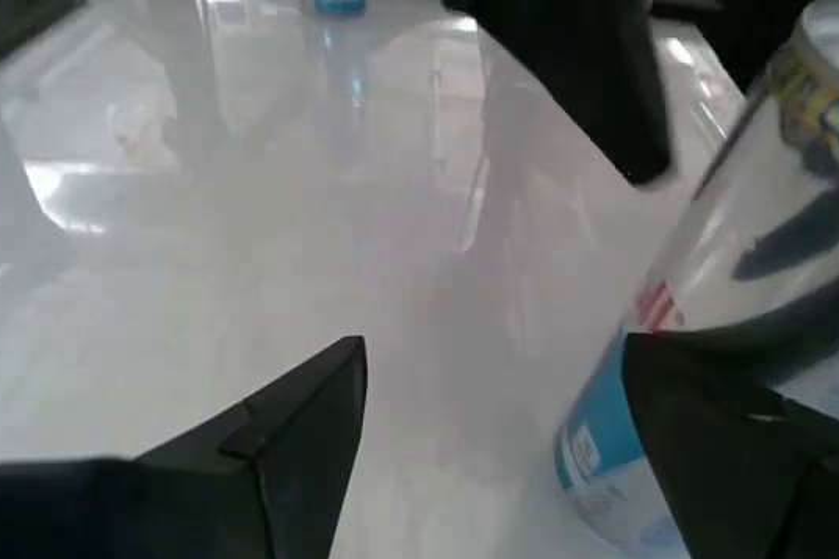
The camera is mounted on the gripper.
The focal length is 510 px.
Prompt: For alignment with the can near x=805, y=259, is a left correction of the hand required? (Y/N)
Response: N

